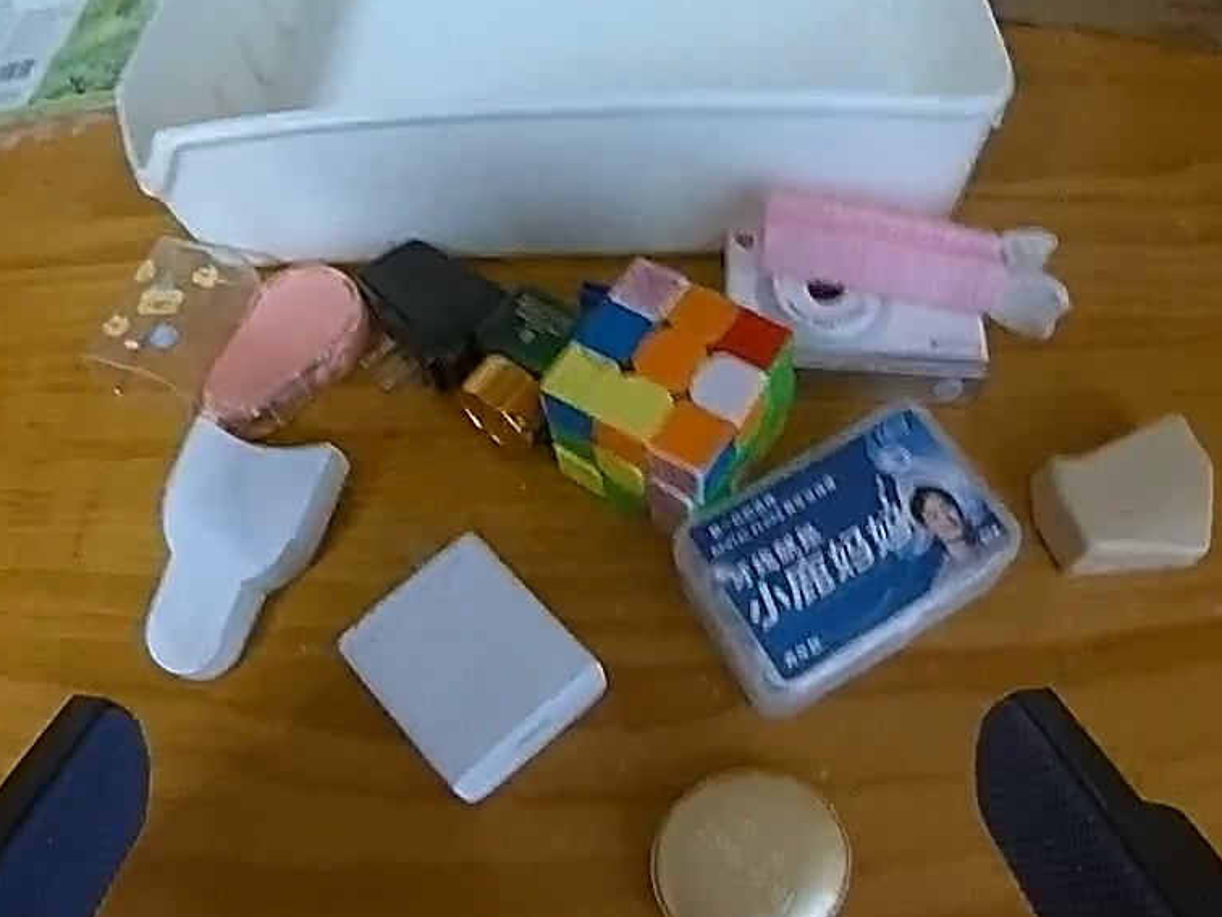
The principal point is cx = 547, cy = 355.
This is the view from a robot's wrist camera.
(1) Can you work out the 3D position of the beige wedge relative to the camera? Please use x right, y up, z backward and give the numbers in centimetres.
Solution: (17.3, -2.7, -27.5)
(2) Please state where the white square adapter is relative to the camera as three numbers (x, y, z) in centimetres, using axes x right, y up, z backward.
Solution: (-2.6, -7.5, -26.7)
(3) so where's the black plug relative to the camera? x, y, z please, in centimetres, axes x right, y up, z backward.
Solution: (-4.7, 3.7, -34.0)
